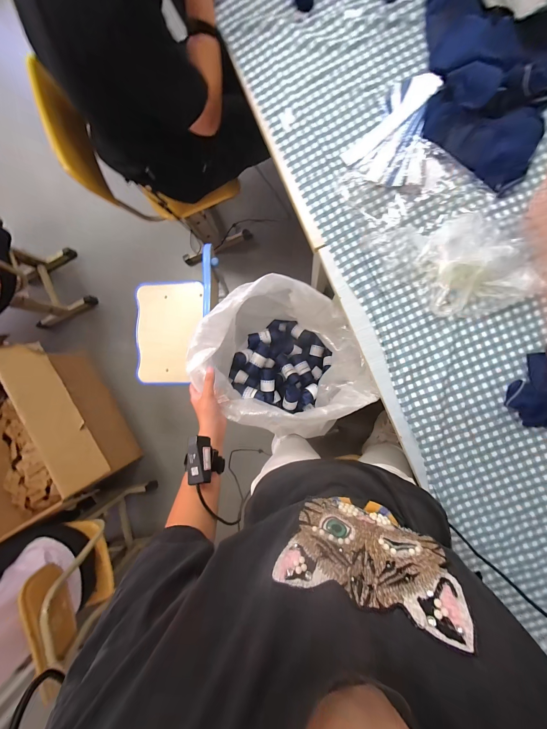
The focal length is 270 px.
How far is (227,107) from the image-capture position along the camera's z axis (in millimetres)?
794

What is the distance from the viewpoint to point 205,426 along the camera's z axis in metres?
0.471

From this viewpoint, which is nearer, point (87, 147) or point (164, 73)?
point (164, 73)

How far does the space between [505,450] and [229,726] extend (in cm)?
65.7

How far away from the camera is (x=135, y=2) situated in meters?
0.566

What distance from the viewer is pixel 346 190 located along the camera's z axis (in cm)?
59.1

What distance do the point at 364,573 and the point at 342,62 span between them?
92.8cm

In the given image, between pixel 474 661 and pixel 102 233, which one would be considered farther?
pixel 102 233

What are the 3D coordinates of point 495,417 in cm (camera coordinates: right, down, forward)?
(46.8, 11.2, 56.7)

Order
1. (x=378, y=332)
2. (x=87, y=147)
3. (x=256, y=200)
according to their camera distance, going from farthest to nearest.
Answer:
1. (x=256, y=200)
2. (x=87, y=147)
3. (x=378, y=332)

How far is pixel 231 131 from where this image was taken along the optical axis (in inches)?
33.14

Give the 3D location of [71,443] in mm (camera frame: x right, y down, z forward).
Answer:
(-830, 323, 1103)

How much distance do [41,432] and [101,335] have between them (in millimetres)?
597

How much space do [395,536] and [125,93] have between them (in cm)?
105.6

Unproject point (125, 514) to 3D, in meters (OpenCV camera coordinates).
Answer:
(-0.749, 0.763, 1.365)

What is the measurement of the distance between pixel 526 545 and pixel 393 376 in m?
0.443

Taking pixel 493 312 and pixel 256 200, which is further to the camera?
pixel 256 200

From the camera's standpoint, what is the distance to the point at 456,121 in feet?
1.768

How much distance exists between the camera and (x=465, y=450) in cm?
57.7

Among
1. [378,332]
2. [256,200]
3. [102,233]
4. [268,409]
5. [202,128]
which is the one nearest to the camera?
[268,409]

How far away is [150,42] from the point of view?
0.627 meters

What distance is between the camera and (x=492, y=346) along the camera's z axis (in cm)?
56.8

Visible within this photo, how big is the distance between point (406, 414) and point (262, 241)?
113.8 cm
